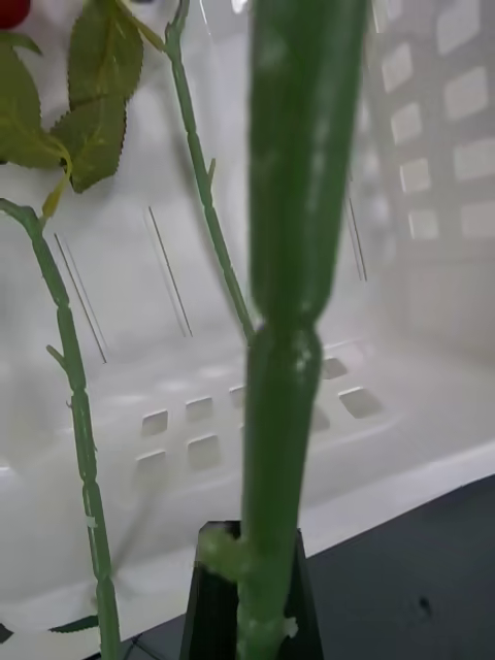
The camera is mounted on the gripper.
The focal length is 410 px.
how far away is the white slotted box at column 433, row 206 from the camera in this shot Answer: approx. 7.7in
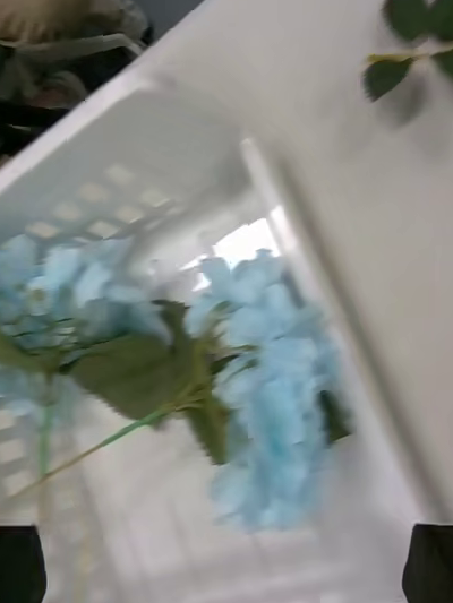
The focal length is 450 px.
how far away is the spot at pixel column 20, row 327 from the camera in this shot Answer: approx. 11.2in
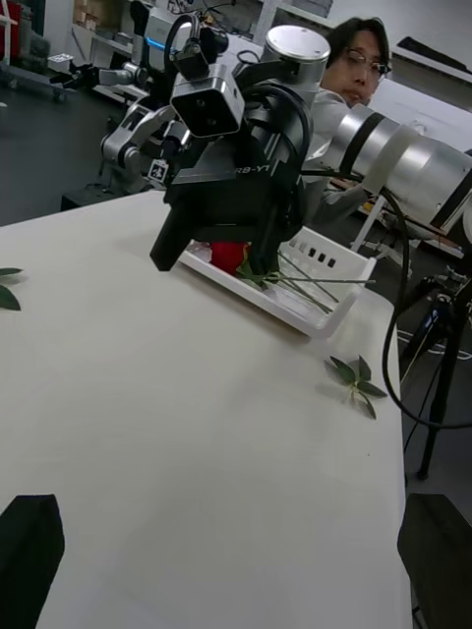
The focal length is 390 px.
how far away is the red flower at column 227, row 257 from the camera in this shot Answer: approx. 28.4in
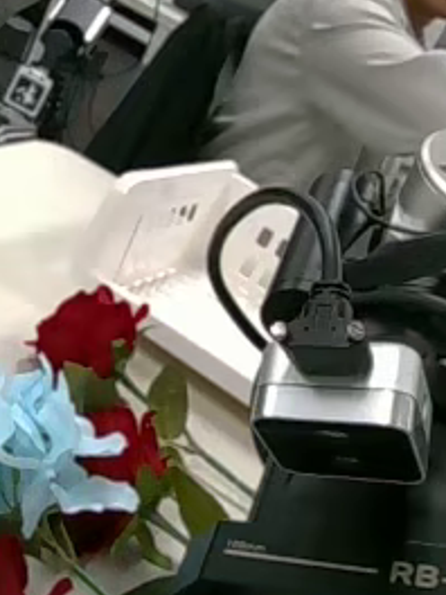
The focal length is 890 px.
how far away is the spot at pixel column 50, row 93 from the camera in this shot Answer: approx. 80.6in
